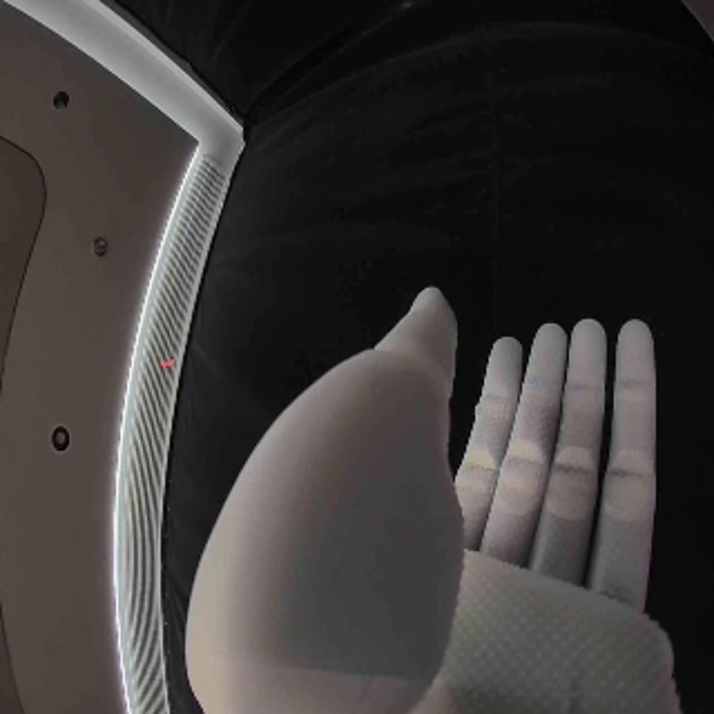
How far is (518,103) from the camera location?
0.532 m

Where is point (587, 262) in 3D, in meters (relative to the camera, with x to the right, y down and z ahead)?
(0.361, -0.135, 0.387)

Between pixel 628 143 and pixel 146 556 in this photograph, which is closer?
pixel 628 143

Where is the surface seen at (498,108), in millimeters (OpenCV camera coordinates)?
(296, -466, 561)

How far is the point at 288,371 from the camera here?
77.9 cm

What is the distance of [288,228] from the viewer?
0.938 m

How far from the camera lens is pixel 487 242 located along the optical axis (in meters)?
0.511

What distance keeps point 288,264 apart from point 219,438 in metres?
0.500

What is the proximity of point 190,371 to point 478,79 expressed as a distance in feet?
4.274

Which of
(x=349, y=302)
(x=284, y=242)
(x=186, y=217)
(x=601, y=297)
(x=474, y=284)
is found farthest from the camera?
(x=186, y=217)

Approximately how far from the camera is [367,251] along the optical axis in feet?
2.282

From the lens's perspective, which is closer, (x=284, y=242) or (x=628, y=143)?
(x=628, y=143)

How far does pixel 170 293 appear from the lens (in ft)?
4.070

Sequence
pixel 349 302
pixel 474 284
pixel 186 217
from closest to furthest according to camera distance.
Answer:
pixel 474 284, pixel 349 302, pixel 186 217

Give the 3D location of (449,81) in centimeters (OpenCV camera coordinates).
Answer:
(21.7, -59.9, 67.2)

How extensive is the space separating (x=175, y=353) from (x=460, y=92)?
1.321m

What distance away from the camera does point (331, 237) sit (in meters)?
0.791

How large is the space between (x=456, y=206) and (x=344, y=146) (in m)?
0.468

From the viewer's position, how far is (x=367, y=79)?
90.9 centimetres

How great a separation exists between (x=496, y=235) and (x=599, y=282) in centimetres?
19.7

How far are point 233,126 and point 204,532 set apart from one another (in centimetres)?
150.7

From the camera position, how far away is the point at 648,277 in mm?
318

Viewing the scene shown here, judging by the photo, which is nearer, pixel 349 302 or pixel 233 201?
pixel 349 302
